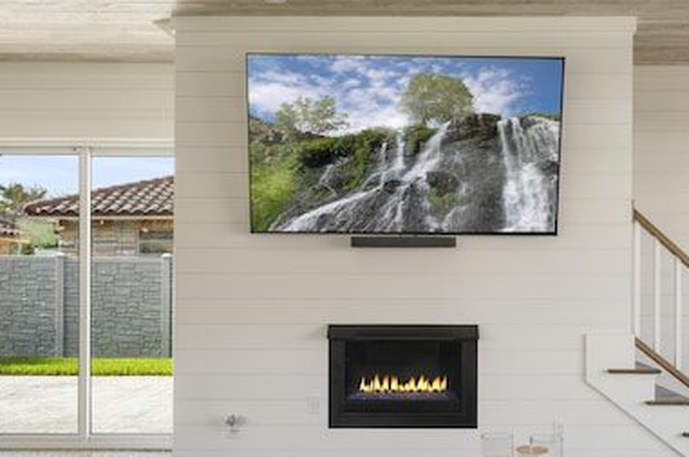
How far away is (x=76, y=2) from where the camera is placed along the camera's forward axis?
14.3ft

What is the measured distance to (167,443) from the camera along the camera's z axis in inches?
213

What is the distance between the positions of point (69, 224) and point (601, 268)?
3803 millimetres

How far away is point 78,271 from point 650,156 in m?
4.24

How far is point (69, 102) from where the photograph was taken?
5566mm

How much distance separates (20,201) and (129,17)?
191 cm

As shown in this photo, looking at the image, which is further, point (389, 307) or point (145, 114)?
point (145, 114)

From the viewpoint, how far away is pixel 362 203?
430 cm

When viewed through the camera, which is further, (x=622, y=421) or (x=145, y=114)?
(x=145, y=114)

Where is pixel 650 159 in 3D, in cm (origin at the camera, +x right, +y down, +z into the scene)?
(220, -50, 521)

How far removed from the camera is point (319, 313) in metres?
4.43

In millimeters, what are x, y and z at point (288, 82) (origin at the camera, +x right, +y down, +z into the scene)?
(-310, -827, 4308)

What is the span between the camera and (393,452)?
4.33 meters

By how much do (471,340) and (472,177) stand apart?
96 cm

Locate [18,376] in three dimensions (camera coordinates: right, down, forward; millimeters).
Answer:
(-2381, 1099, 5597)

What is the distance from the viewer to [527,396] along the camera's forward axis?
4.30 meters

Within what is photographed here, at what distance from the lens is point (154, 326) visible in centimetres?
556

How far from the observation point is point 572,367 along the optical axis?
4.28m

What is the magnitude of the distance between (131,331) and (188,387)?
4.29 feet

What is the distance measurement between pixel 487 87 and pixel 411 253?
41.6 inches
